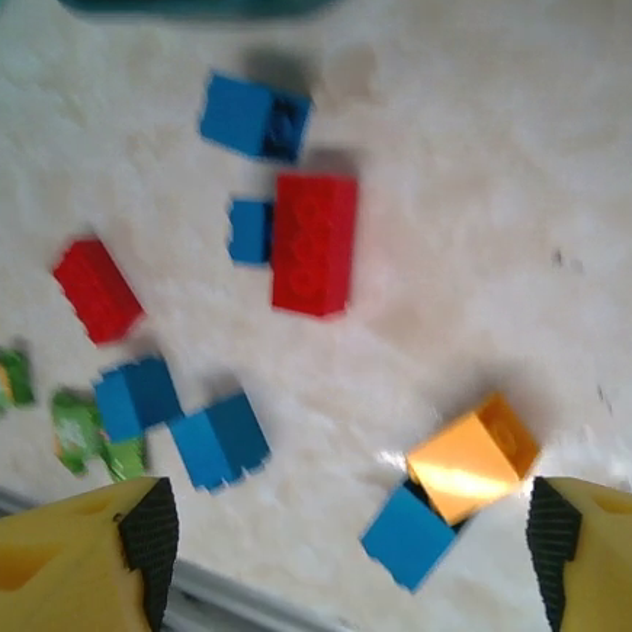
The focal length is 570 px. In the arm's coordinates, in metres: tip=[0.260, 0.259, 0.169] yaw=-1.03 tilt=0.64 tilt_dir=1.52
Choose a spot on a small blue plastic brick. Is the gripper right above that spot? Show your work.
Small blue plastic brick: pixel (254, 119)
Where the gripper would land: (561, 339)
Error right in the image: about -0.127 m
Error up in the image: about 0.092 m
Image right, in the arm's axes = (cos(yaw), sin(yaw)) = (cos(-1.03), sin(-1.03)) = (0.515, -0.857)
Image up, in the arm's axes = (-sin(yaw), cos(yaw)) = (0.857, 0.515)
Move = error right * image right + error up * image up = -0.127 * (0.515, -0.857) + 0.092 * (0.857, 0.515) = (0.013, 0.156) m
New position = tip + move = (0.260, 0.259) + (0.013, 0.156) = (0.273, 0.415) m
Distance to move = sqrt(0.013^2 + 0.156^2) = 0.157 m
Lined up (within 0.02 m)? 0.157 >= 0.02, so no
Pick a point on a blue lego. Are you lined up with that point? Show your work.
Blue lego: pixel (135, 393)
Where the gripper would land: (561, 339)
Error right in the image: about -0.223 m
Error up in the image: about -0.049 m
Image right, in the arm's axes = (cos(yaw), sin(yaw)) = (cos(-1.03), sin(-1.03)) = (0.515, -0.857)
Image up, in the arm's axes = (-sin(yaw), cos(yaw)) = (0.857, 0.515)
Move = error right * image right + error up * image up = -0.223 * (0.515, -0.857) + (-0.049) * (0.857, 0.515) = (-0.157, 0.166) m
New position = tip + move = (0.260, 0.259) + (-0.157, 0.166) = (0.103, 0.425) m
Distance to move = sqrt((-0.157)^2 + 0.166^2) = 0.228 m
Lined up (within 0.02 m)? 0.228 >= 0.02, so no
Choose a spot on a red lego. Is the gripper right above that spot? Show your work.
Red lego: pixel (316, 204)
Where the gripper would land: (561, 339)
Error right in the image: about -0.101 m
Error up in the image: about 0.055 m
Image right, in the arm's axes = (cos(yaw), sin(yaw)) = (cos(-1.03), sin(-1.03)) = (0.515, -0.857)
Image up, in the arm's axes = (-sin(yaw), cos(yaw)) = (0.857, 0.515)
Move = error right * image right + error up * image up = -0.101 * (0.515, -0.857) + 0.055 * (0.857, 0.515) = (-0.005, 0.115) m
New position = tip + move = (0.260, 0.259) + (-0.005, 0.115) = (0.255, 0.374) m
Distance to move = sqrt((-0.005)^2 + 0.115^2) = 0.115 m
Lined up (within 0.02 m)? 0.115 >= 0.02, so no
